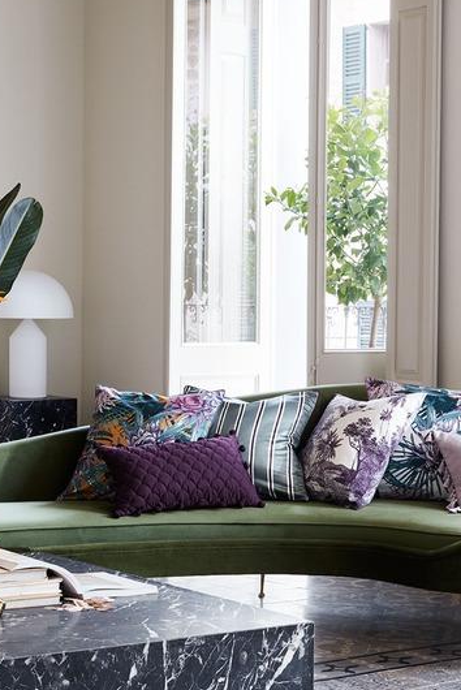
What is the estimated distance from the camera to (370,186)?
681cm

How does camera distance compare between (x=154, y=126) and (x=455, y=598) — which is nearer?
(x=455, y=598)

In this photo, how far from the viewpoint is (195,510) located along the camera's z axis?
4888mm

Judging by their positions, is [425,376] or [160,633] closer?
[160,633]

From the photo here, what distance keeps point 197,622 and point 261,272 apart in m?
4.59

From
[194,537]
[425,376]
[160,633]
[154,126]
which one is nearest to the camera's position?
[160,633]

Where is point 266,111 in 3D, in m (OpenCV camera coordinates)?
(0.18, -1.18, 7.87)

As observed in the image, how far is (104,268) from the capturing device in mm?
8563

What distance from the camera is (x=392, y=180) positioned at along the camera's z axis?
6426mm

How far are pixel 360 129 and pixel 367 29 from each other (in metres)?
0.89

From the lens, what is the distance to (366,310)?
6.86m

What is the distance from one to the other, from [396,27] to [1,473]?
2.56 m

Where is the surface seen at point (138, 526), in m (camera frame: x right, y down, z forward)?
(-0.27, 0.53, 4.69)

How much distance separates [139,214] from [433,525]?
397 centimetres

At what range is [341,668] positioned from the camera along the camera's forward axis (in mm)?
4336

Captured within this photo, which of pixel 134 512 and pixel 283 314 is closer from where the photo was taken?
pixel 134 512

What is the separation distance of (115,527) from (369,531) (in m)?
0.74

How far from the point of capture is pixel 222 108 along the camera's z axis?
7743 millimetres

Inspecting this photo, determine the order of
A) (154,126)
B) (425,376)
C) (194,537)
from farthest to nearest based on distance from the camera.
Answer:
(154,126), (425,376), (194,537)

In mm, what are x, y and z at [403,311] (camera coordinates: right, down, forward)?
(701, -136, 6416)

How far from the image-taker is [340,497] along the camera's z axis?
5036 millimetres

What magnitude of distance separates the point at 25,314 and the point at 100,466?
2.85 meters

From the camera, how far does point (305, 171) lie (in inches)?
326
